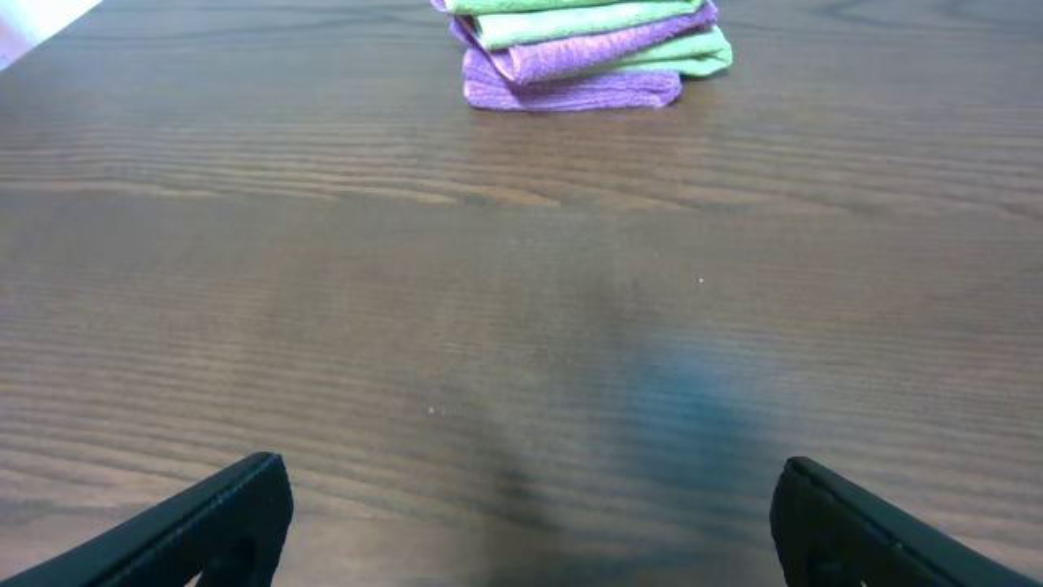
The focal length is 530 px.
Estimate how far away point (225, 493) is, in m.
0.08
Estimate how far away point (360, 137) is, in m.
0.37
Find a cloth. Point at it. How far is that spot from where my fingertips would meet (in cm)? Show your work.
Where the fingertips would meet: pixel (519, 483), depth: about 9.5 cm
Cloth: pixel (642, 88), depth: about 35.9 cm
Ahead = object depth - fingertip depth = 35.9 - 9.5 = 26.4 cm
Right of the fingertips: about 8.1 cm
Down from the fingertips: about -17.4 cm
Straight-line distance = sqrt(ahead^2 + right^2 + down^2) = sqrt(26.4^2 + 8.1^2 + (-17.4)^2) = 32.6 cm
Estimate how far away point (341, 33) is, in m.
0.48
